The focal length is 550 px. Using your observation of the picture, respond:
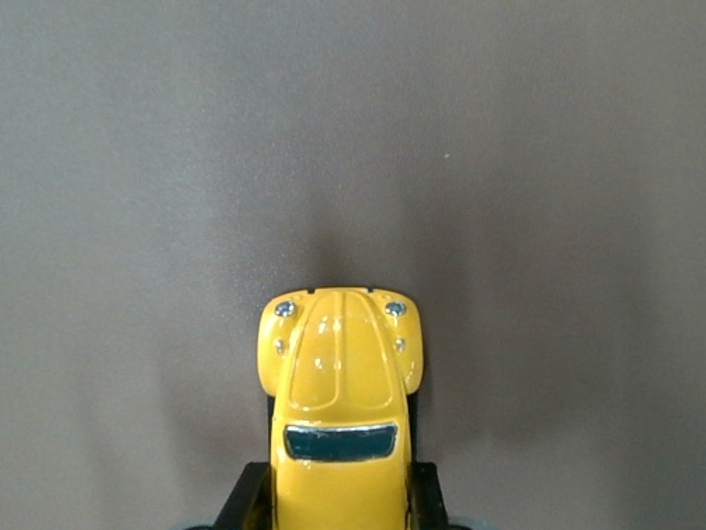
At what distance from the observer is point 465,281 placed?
0.169 m

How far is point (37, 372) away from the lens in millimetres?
171

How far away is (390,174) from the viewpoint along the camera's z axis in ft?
0.547

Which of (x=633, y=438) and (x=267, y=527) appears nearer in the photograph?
(x=267, y=527)

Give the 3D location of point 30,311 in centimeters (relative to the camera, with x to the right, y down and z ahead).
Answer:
(-9.9, 1.5, 17.0)

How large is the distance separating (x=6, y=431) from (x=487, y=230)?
6.45 inches

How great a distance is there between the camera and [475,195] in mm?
167

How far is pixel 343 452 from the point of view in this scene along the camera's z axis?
0.138 meters

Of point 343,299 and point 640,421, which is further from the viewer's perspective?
point 640,421

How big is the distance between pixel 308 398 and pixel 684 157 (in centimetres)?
13.6

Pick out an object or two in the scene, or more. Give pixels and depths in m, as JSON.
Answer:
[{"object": "car", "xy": [341, 421], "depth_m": 0.140}]

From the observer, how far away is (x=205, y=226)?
0.168 m

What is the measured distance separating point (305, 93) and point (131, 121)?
53mm

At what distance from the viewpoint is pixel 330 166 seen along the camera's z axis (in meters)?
0.166

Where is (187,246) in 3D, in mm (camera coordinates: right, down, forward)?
(-50, -6, 168)

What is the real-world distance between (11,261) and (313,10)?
0.119 meters

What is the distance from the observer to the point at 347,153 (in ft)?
0.545
